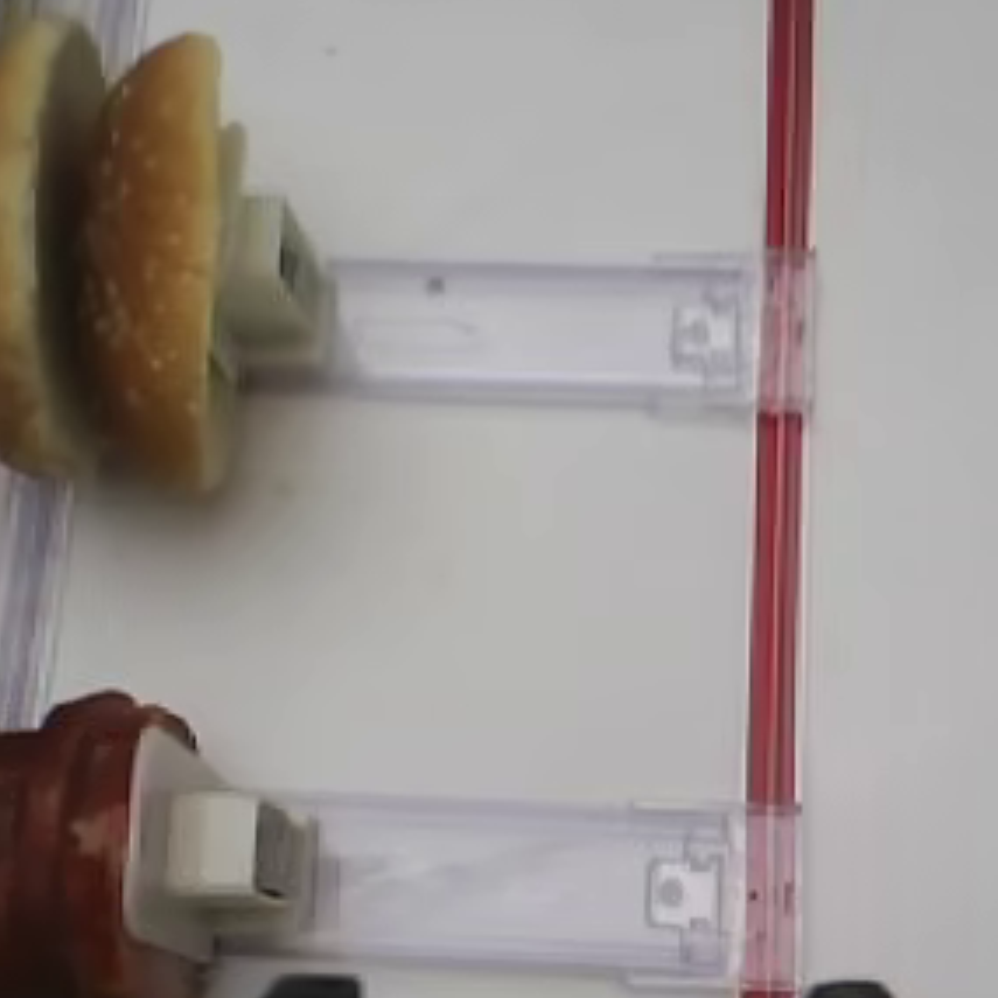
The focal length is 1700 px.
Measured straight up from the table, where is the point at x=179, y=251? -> 8.0 cm.
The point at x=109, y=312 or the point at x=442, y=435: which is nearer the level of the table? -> The point at x=442, y=435.
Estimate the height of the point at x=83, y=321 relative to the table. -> 6.0 cm.
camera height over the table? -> 35.1 cm.
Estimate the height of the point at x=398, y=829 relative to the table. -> 0.0 cm.
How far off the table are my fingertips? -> 22.7 cm.
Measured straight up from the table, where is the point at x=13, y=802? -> 5.6 cm.
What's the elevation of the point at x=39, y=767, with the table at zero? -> 5.5 cm.
